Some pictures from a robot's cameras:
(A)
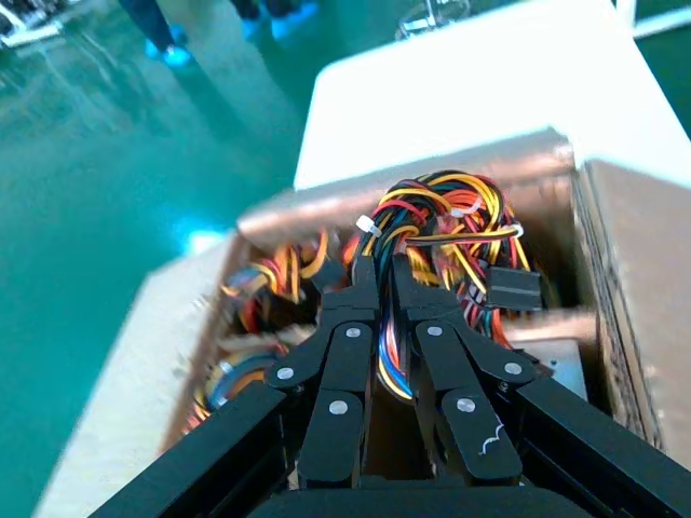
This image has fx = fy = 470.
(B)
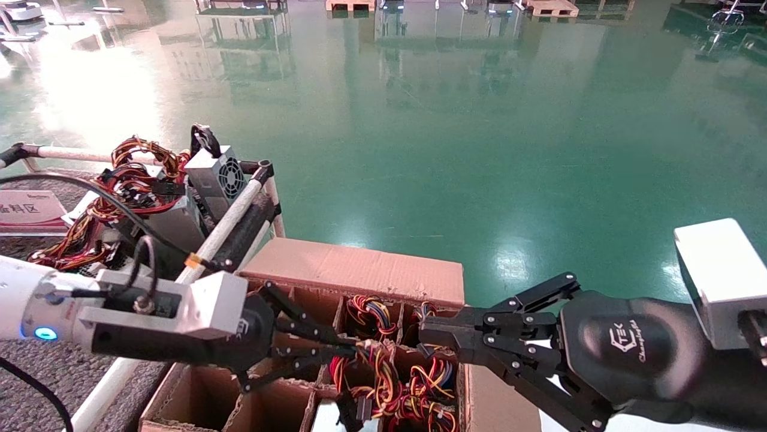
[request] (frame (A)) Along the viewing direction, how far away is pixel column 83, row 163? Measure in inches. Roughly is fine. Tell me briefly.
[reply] 107 inches, roughly.
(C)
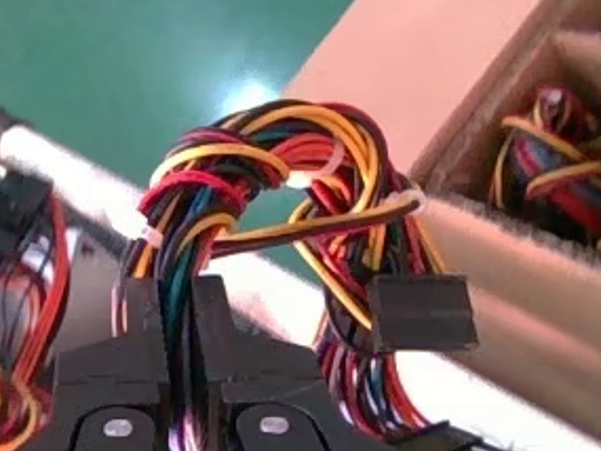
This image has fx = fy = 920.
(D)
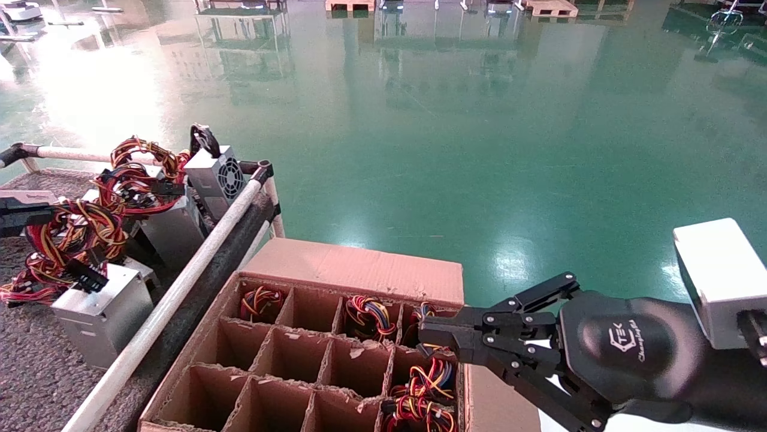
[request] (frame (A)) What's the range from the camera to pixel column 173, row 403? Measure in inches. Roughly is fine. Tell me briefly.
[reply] Maybe 12 inches.
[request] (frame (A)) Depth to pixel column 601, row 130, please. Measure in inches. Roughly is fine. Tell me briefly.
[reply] Pixel column 601, row 130 sits about 26 inches away.
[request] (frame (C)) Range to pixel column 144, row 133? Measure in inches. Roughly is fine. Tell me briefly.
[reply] 78 inches, roughly.
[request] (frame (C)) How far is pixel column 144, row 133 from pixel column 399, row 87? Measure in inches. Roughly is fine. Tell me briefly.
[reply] The distance is about 62 inches.
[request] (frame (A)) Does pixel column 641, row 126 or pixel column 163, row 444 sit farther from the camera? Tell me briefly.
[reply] Pixel column 641, row 126 is the more distant one.
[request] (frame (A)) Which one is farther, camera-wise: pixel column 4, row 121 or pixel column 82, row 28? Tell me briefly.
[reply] Pixel column 82, row 28 is further.
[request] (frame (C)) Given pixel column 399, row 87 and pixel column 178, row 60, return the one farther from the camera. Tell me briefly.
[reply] Farther: pixel column 178, row 60
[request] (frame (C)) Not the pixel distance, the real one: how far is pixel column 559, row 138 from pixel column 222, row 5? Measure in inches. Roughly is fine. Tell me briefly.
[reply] 68 inches or so.
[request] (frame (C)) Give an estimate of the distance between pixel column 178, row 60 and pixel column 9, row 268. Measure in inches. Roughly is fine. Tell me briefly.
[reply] Just about 69 inches.
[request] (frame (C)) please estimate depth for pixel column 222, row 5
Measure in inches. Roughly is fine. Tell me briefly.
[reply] It's about 81 inches away.
